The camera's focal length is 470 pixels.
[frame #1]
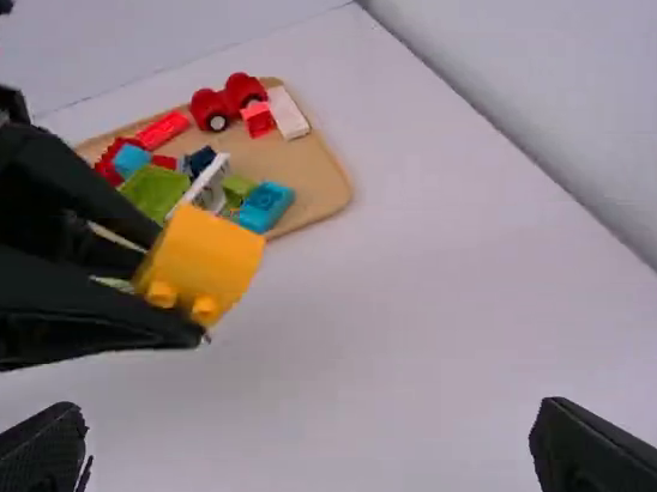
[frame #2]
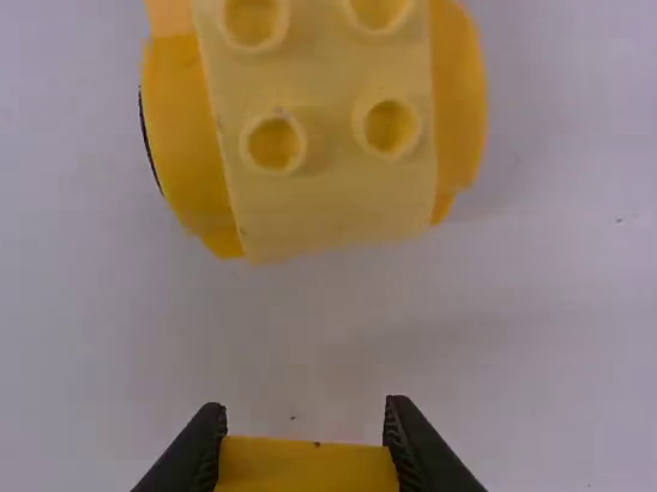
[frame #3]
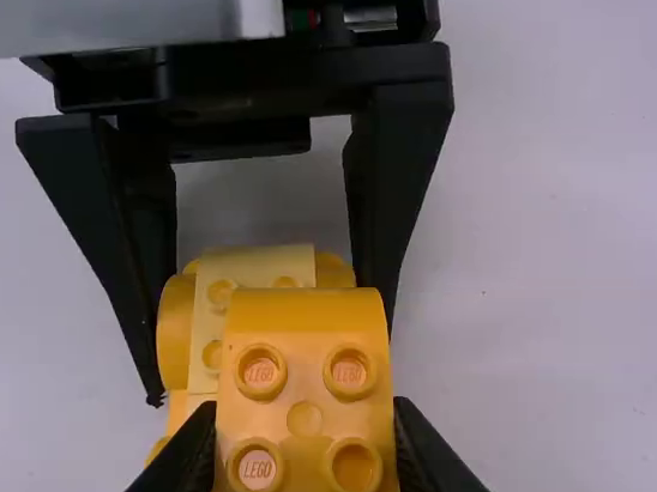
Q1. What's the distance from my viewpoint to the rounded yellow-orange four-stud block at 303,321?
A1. around 0.090 m

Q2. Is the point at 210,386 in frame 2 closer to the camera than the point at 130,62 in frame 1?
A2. yep

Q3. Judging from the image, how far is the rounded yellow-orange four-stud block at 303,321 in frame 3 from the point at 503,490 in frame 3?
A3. around 0.088 m

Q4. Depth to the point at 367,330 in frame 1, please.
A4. around 0.394 m

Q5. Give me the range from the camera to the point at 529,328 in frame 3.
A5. around 0.158 m

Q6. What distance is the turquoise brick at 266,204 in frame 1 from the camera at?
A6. around 0.467 m

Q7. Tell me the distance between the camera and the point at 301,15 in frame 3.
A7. around 0.107 m

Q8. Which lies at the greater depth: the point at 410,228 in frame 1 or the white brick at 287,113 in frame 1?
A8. the white brick at 287,113 in frame 1

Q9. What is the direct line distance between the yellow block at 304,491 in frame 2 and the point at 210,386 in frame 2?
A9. around 0.053 m

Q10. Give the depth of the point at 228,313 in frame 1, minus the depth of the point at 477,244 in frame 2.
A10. 0.299 m

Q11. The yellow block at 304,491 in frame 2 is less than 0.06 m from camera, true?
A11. nope

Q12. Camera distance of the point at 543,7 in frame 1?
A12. around 0.436 m

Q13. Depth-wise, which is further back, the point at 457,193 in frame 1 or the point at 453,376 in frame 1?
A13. the point at 457,193 in frame 1

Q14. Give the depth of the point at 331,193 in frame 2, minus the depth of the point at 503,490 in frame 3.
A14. -0.060 m

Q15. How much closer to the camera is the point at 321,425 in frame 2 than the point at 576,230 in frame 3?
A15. 0.044 m

